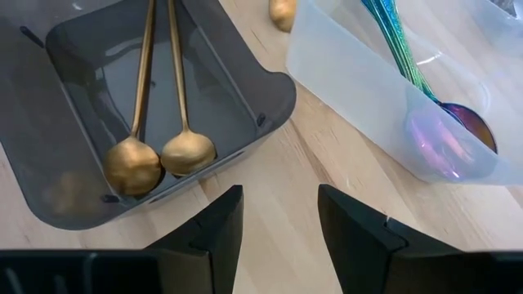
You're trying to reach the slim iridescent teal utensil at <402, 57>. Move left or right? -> right
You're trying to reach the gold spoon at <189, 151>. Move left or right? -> left
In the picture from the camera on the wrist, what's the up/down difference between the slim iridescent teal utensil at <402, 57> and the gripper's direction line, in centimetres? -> up by 5.0
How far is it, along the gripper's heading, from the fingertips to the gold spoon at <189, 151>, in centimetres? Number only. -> 7.7
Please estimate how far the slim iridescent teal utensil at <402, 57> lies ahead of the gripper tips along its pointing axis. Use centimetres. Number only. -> 14.3
